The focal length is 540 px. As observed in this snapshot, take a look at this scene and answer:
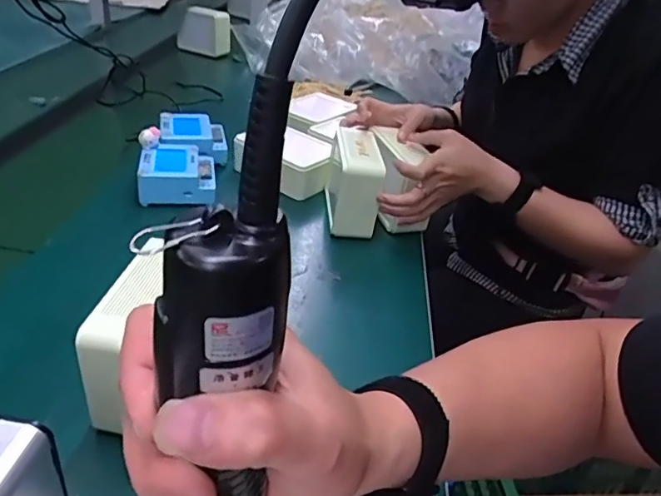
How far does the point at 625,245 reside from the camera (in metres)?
0.663

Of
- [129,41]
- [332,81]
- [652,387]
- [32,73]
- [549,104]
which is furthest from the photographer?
[129,41]

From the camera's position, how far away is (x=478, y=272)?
911mm

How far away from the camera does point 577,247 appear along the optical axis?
69.0 centimetres

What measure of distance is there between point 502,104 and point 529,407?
1.902 feet

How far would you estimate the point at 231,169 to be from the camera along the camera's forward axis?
811 millimetres

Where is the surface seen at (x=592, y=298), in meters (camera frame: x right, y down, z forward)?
(0.424, 0.082, 0.878)

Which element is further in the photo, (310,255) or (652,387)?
(310,255)

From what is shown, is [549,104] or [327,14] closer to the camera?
[549,104]

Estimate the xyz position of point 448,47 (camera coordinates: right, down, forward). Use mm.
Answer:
(298, -508, 1371)

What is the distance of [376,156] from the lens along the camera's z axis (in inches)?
26.86

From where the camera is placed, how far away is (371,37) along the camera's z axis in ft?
4.033

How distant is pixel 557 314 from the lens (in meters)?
0.878

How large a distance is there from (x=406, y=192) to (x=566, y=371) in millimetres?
356

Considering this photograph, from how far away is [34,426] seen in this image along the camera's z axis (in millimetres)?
255

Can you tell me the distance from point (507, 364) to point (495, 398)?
36mm

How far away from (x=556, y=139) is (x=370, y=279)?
42.3 centimetres

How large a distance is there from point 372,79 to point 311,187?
0.540 meters

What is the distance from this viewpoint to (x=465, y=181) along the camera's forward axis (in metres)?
0.666

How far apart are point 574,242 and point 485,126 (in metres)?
0.260

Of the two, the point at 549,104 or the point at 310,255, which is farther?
the point at 549,104

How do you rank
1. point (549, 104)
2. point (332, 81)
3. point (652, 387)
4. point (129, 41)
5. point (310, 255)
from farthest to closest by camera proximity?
point (129, 41) > point (332, 81) > point (549, 104) > point (310, 255) > point (652, 387)

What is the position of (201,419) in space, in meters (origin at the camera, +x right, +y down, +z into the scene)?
(-0.039, 0.052, 0.163)
